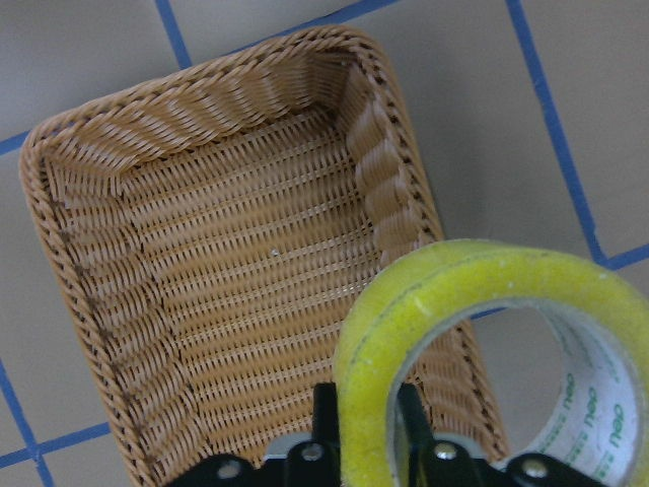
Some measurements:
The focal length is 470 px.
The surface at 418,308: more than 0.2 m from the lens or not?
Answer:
no
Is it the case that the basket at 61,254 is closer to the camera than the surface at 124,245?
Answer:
yes
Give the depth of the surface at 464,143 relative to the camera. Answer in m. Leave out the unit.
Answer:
0.339
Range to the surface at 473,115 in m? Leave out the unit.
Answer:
0.337
